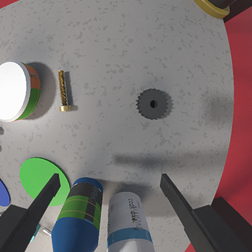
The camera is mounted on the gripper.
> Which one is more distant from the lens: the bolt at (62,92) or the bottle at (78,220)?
bolt
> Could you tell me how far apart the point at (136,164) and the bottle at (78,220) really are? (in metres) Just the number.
0.112
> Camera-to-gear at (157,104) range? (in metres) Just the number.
0.164
